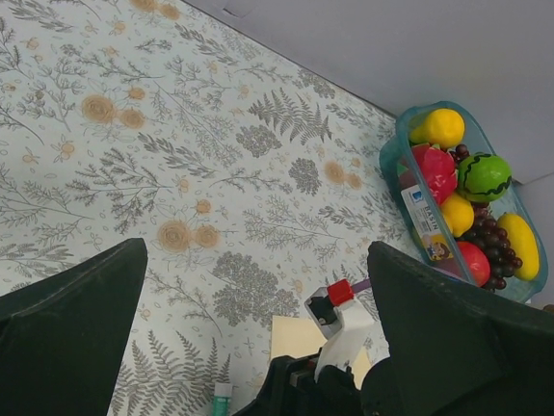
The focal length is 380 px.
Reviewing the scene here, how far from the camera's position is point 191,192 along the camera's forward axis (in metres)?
0.478

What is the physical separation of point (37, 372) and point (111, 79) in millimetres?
472

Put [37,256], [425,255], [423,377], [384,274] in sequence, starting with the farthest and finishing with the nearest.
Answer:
1. [425,255]
2. [37,256]
3. [384,274]
4. [423,377]

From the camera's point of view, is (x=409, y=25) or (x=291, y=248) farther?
(x=409, y=25)

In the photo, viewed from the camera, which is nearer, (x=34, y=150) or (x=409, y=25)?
(x=34, y=150)

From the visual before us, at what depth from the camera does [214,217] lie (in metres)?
0.482

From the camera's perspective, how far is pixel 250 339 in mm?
453

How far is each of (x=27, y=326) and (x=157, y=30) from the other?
1.818 feet

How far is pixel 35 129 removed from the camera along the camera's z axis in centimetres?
40.5

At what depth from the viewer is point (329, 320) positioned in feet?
1.014

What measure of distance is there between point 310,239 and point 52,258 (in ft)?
1.075

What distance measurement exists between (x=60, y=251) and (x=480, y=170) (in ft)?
1.980

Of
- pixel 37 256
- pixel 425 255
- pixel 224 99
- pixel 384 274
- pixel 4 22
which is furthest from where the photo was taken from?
pixel 425 255

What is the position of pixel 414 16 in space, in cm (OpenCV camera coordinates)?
(20.9, -29.0, 57.4)

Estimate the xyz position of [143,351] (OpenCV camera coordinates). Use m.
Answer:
(-0.141, 0.150, 0.390)

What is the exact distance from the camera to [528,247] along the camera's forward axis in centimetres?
66.1

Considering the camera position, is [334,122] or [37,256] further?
[334,122]

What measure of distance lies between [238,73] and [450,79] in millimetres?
377

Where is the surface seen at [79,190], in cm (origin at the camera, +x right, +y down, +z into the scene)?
(-22.0, -2.0, 40.9)

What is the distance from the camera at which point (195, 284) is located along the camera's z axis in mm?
441

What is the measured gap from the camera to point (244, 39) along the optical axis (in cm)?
61.4

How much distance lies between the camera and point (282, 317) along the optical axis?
1.590ft

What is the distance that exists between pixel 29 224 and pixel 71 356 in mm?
349
